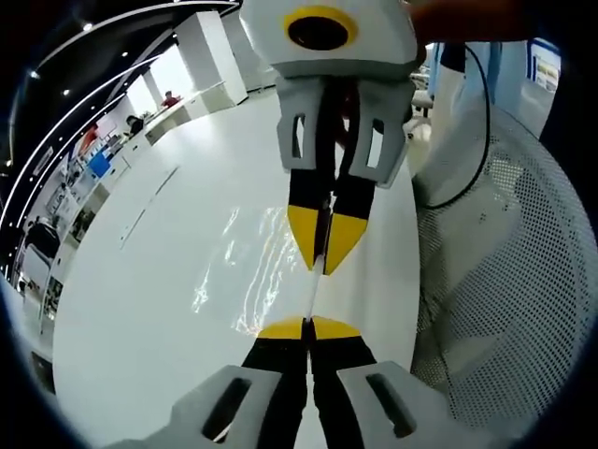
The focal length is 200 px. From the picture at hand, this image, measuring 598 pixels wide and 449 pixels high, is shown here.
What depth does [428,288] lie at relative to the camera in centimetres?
18.3

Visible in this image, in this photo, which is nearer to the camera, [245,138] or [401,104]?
[401,104]

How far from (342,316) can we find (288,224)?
135 millimetres

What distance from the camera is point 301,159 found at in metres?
0.11

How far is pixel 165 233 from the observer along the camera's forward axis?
304 mm

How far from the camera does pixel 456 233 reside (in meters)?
0.18

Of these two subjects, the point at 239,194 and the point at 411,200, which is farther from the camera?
the point at 239,194

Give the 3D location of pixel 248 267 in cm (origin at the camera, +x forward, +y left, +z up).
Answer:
(22.7, 6.7, -5.1)

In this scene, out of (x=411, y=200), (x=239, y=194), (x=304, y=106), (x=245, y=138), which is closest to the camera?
(x=304, y=106)

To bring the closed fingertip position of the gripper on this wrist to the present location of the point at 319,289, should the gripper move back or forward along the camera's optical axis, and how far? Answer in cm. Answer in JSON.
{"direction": "forward", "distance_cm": 7.0}

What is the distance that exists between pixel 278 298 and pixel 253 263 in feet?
0.19

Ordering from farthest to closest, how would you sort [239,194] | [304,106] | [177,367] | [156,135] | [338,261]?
[156,135]
[239,194]
[177,367]
[338,261]
[304,106]

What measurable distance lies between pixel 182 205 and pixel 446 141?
46.9 centimetres

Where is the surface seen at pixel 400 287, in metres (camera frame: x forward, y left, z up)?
(0.175, -0.098, -0.064)

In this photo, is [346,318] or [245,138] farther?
[245,138]

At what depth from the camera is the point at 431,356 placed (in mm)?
131

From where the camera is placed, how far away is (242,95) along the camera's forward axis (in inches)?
145.99

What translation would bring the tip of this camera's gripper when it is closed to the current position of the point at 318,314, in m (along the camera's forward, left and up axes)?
(0.054, -0.017, -0.038)

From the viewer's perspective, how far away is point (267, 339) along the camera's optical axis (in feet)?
0.27

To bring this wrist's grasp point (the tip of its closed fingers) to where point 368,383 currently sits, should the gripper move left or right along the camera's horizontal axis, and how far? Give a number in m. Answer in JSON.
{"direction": "right", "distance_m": 0.025}

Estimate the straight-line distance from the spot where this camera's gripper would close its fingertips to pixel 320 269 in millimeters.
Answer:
26

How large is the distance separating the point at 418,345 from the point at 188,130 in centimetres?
103.5

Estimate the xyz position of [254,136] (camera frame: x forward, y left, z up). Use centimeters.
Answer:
(45.9, 12.5, 22.6)

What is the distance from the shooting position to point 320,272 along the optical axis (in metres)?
0.14

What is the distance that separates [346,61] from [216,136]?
0.60m

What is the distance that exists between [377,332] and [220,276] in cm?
19.0

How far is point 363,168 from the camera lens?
0.10 metres
